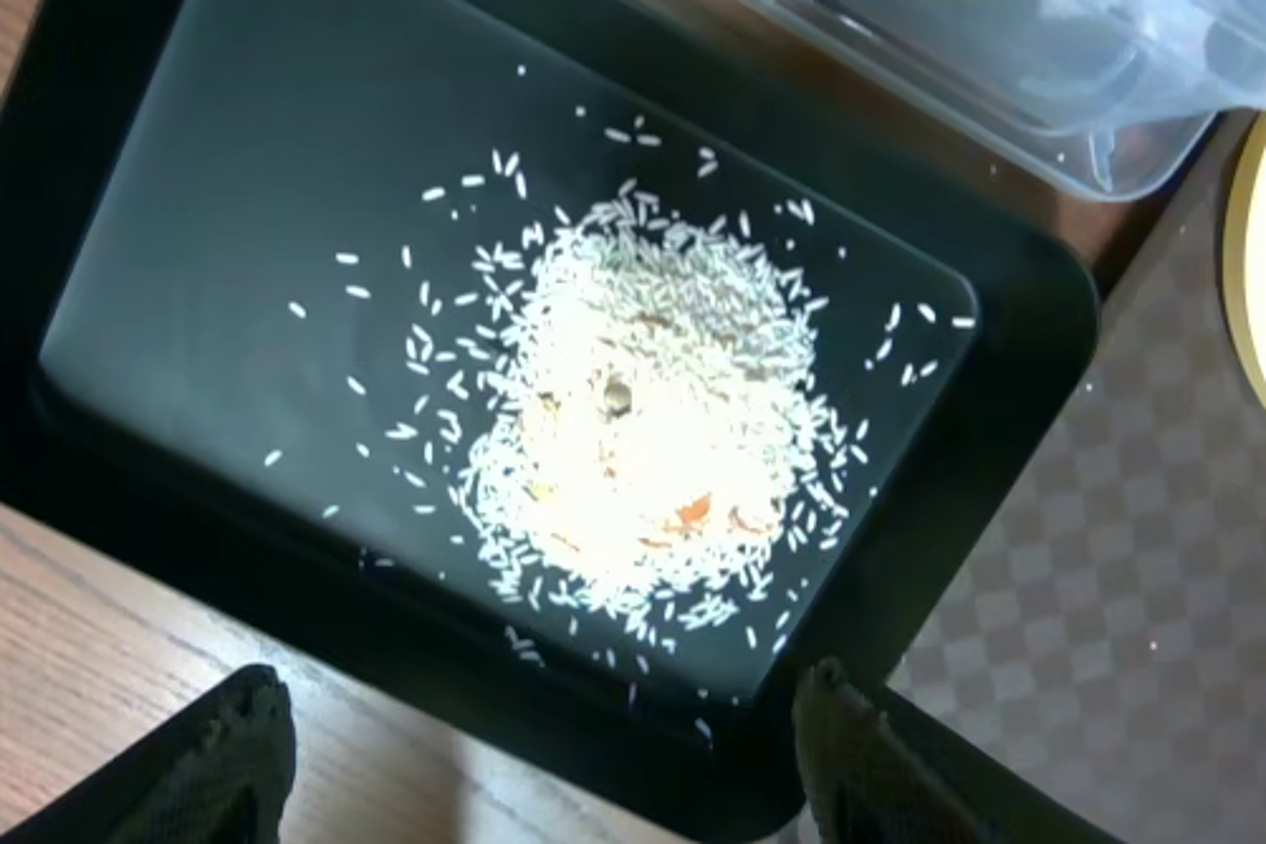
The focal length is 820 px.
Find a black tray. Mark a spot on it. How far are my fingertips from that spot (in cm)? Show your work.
Where the fingertips would meet: pixel (528, 706), depth ≈ 9.5 cm
Black tray: pixel (117, 372), depth ≈ 25.0 cm
Ahead = object depth - fingertip depth = 25.0 - 9.5 = 15.5 cm
Right of the fingertips ≈ -12.8 cm
Down from the fingertips ≈ -4.7 cm
Total distance = sqrt(ahead^2 + right^2 + down^2) = sqrt(15.5^2 + (-12.8)^2 + (-4.7)^2) = 20.6 cm
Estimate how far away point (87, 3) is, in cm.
20.6
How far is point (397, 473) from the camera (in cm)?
25.3
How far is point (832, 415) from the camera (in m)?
0.246
